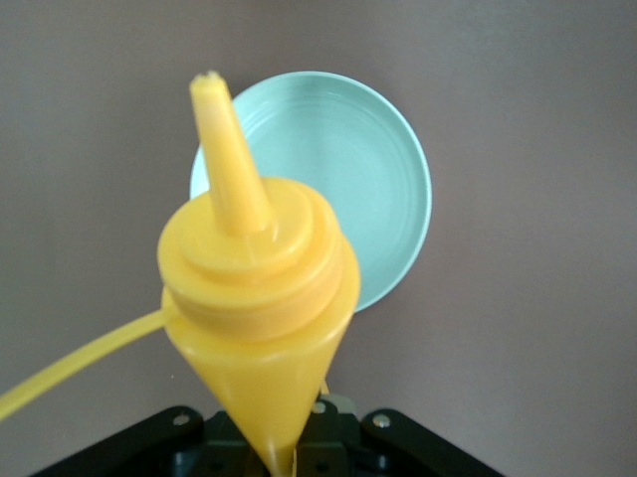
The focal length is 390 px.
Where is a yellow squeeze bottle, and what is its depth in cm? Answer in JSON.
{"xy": [260, 267], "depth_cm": 8.1}
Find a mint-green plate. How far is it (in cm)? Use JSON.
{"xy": [319, 129], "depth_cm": 31.5}
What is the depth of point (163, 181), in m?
0.361
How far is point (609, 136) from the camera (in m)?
0.278
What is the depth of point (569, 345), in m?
0.302
